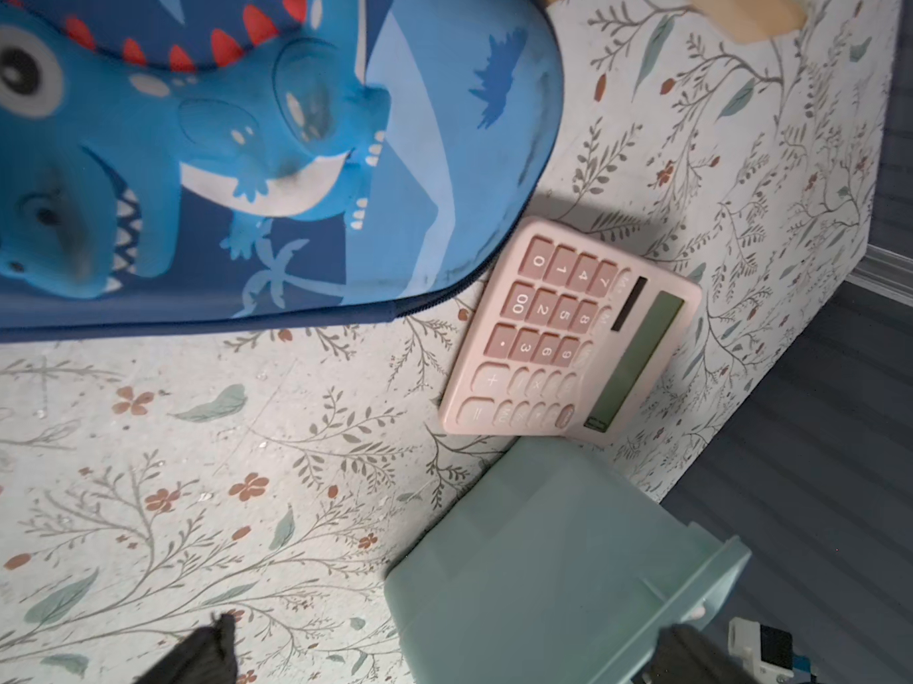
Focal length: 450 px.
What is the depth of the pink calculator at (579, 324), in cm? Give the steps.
Real size ≈ 11.3 cm
Opposite edges: (533, 434), (613, 246)
Size in pixels = √((613 - 533)² + (434 - 246)²) = 204 px
Depth = focal length · real size / size in pixels = 450 · 11.3 / 204 = 24.9 cm
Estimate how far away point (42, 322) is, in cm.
10.5
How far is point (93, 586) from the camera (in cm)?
19.3
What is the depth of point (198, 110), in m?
0.096
